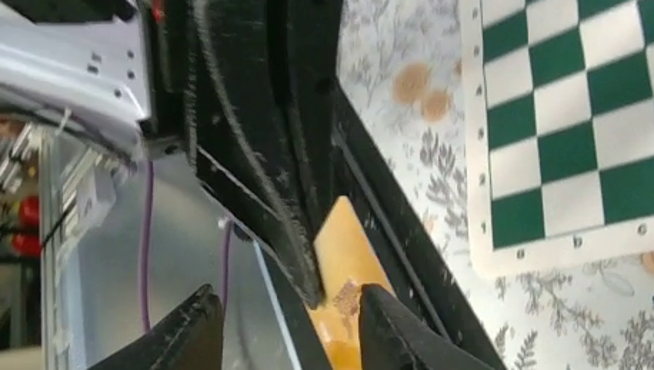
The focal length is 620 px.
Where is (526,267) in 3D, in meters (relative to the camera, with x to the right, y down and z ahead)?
(0.128, 0.054, 0.404)

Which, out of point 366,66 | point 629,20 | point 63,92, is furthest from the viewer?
point 366,66

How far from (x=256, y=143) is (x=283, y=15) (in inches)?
1.71

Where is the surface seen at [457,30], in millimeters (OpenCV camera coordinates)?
(106, -126, 520)

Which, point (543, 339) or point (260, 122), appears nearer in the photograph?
point (260, 122)

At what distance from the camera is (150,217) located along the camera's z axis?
0.776 m

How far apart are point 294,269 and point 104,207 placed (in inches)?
28.24

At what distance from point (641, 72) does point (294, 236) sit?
0.283m

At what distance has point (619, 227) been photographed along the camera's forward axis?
0.371 m

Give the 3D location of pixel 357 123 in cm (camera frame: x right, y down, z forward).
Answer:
(2.7, -5.5, 57.0)

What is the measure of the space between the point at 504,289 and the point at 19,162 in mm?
1193

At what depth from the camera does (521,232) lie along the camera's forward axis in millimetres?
414

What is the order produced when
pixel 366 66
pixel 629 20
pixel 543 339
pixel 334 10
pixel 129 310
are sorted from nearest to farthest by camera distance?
pixel 334 10
pixel 543 339
pixel 629 20
pixel 366 66
pixel 129 310

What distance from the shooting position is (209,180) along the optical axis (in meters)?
0.257

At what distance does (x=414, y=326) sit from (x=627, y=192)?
31.3cm

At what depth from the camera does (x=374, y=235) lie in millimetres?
507

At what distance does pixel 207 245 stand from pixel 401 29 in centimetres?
30.4

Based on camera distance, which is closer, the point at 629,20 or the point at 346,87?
the point at 629,20

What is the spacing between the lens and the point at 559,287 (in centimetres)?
38.5

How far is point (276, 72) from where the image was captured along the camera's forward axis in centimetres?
21.7

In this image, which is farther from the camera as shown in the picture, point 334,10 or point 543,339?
point 543,339

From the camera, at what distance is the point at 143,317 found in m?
0.718

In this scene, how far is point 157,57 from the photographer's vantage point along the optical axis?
0.222m
